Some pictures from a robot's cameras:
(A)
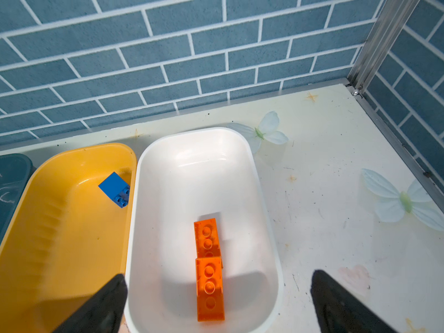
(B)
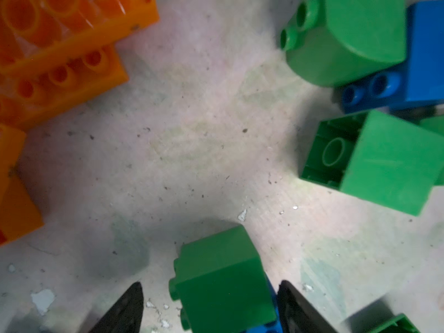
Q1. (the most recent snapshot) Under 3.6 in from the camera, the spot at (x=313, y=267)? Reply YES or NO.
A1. NO

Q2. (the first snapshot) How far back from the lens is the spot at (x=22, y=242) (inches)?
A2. 9.4 in

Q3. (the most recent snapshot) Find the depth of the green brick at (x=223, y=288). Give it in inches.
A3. 2.9 in

